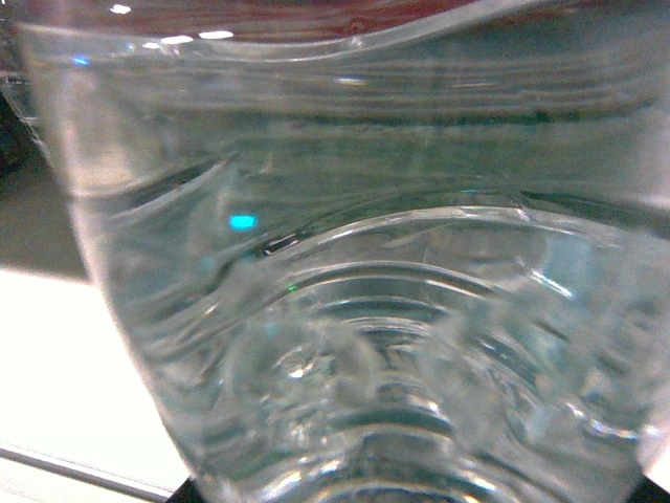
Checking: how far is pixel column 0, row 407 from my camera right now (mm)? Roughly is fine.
233
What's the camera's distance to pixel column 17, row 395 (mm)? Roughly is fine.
239
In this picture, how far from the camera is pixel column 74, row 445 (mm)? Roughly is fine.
215
